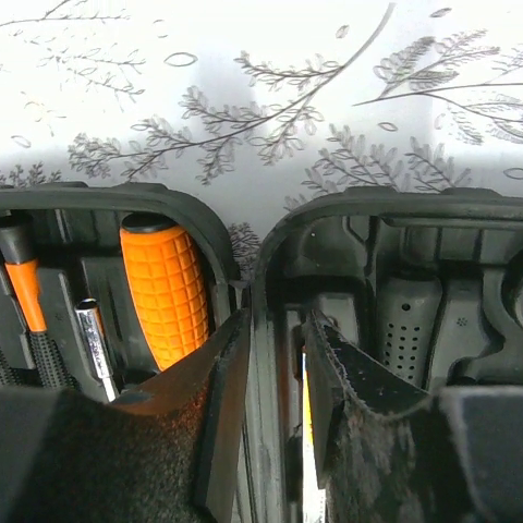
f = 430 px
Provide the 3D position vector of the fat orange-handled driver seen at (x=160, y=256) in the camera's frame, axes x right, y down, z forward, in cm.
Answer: (-4.1, -0.3, 14.9)
